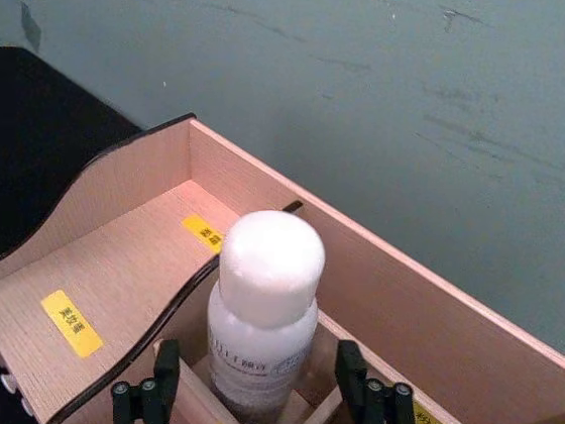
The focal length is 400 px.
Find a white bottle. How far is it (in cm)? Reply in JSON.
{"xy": [263, 312], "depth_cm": 13.1}
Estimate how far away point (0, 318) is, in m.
0.23
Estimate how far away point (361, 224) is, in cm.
34.3
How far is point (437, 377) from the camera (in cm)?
22.3
